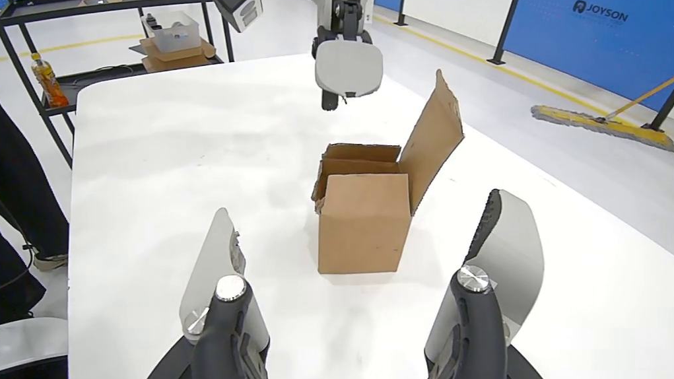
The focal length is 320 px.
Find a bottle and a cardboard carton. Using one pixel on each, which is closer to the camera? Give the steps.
Bottle: at (42, 70), depth ~ 102.9 cm
Cardboard carton: at (368, 193), depth ~ 27.0 cm
Comparison: 27.0 < 102.9
Answer: cardboard carton
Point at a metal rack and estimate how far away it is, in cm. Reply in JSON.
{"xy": [22, 12], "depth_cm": 101.7}
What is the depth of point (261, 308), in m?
0.289
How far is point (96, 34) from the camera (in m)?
2.467
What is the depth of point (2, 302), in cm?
69.5
